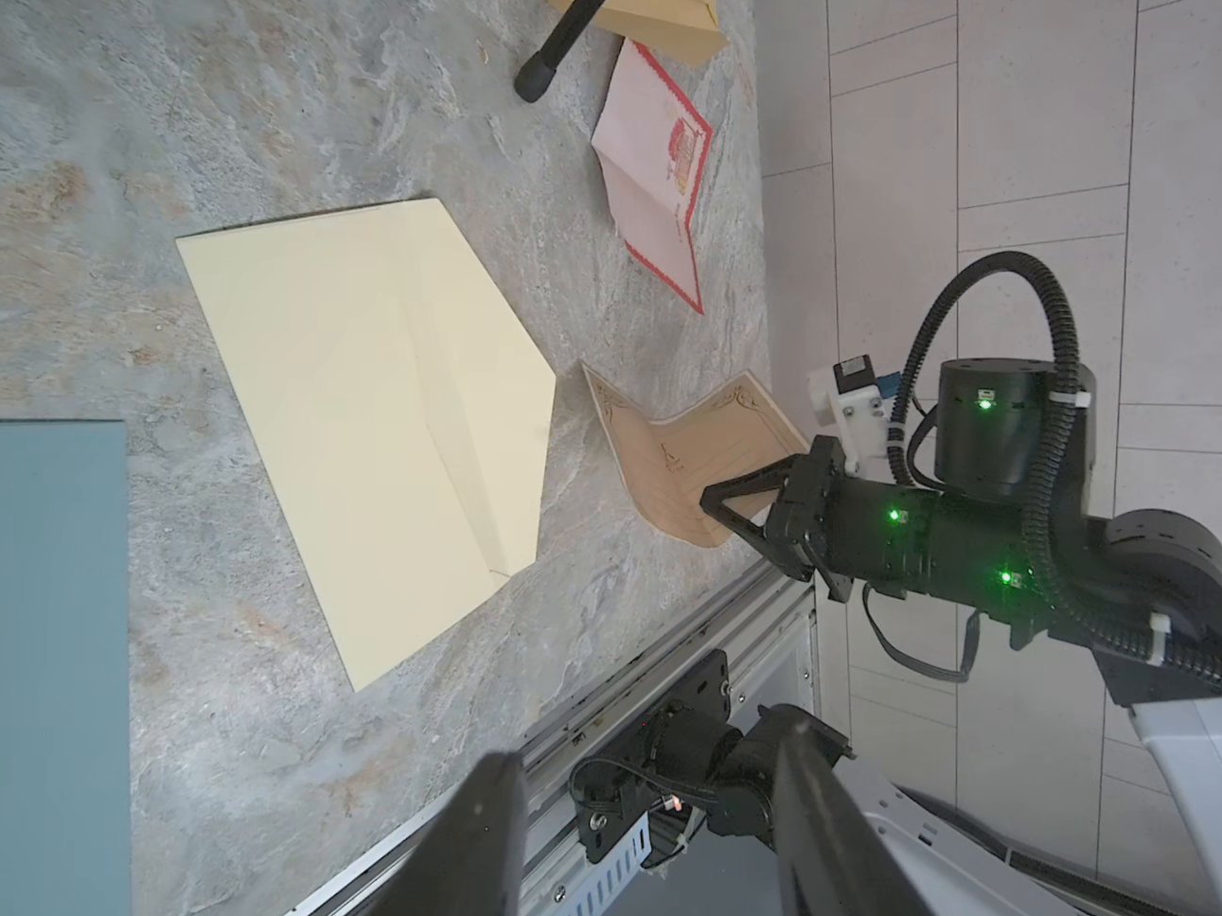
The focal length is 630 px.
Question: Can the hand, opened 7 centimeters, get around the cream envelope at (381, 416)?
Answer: Nope

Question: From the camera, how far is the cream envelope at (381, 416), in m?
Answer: Roughly 0.334 meters

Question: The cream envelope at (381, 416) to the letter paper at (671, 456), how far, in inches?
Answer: Roughly 9.5 inches

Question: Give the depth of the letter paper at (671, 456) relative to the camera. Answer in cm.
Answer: Roughly 51.6 centimeters

